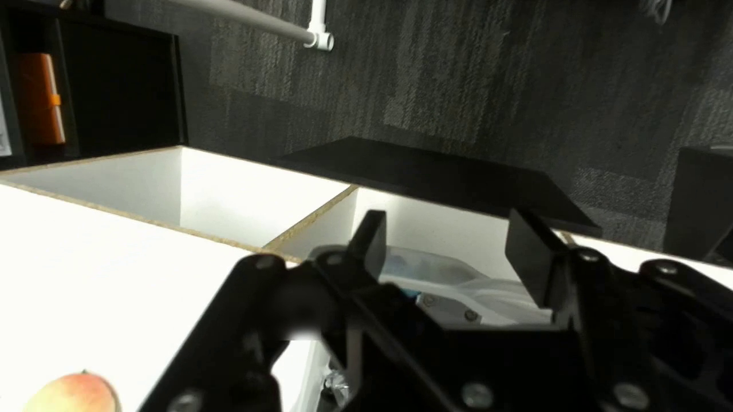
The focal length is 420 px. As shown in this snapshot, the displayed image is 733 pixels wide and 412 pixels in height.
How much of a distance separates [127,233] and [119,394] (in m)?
0.177

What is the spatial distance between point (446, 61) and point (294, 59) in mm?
400

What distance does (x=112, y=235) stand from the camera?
0.377 m

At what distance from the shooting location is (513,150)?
103.0cm

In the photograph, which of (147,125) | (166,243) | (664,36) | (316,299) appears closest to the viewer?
(316,299)

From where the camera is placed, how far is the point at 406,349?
81mm

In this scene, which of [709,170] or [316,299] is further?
[709,170]

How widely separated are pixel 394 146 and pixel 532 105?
0.341m

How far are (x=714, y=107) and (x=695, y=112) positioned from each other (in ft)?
0.117

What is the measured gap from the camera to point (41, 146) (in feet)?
2.866

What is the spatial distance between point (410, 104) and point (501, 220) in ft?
1.830

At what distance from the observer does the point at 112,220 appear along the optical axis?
14.68 inches

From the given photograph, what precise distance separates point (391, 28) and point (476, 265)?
681mm

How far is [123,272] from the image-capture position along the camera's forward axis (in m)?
0.383

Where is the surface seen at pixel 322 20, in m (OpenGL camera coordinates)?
(-0.113, 0.470, -1.050)

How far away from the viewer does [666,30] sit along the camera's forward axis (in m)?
0.899

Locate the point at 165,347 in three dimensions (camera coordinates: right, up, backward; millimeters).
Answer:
(-189, -130, -392)

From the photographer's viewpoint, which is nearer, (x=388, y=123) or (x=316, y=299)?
(x=316, y=299)

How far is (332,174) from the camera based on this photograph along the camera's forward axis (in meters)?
0.653

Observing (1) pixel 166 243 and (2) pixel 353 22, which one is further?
(2) pixel 353 22

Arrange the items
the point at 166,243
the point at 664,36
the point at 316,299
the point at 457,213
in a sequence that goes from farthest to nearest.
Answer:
the point at 664,36, the point at 457,213, the point at 166,243, the point at 316,299

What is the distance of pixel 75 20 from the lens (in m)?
0.868

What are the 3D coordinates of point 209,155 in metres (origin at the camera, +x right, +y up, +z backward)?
(-0.255, 0.084, -0.678)
